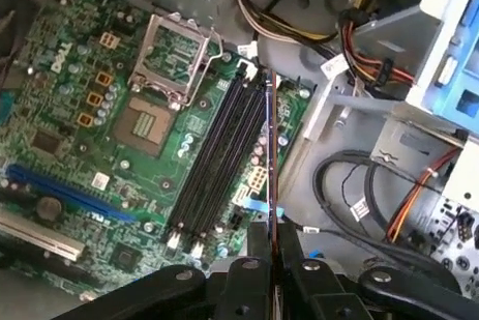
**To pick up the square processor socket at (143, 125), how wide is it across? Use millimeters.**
42

